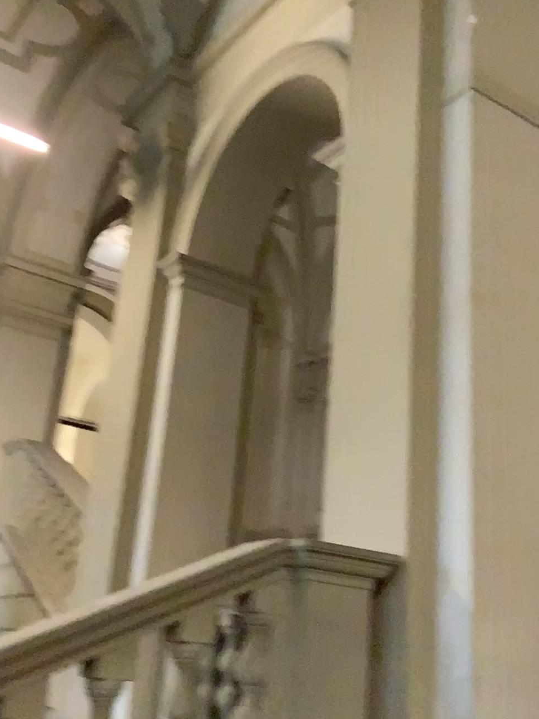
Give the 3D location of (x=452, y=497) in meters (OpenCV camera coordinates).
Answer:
(0.70, 0.52, 3.37)

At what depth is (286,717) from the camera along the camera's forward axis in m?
3.02

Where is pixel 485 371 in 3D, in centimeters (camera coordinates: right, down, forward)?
(89, 5, 363)

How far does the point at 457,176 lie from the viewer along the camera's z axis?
385cm

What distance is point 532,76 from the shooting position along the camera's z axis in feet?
13.8

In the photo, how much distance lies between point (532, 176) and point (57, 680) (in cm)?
294

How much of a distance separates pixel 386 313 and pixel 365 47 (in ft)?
5.10

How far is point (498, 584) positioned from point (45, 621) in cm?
169

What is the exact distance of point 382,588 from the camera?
3.31 metres

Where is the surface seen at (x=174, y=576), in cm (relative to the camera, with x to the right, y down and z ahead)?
(-32, 72, 296)

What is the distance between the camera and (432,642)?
326 cm

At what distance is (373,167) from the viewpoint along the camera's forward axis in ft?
13.7

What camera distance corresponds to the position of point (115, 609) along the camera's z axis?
2.77 meters

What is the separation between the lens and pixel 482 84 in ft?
13.5

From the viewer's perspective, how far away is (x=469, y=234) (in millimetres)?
3763

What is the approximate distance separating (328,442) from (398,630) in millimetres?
909
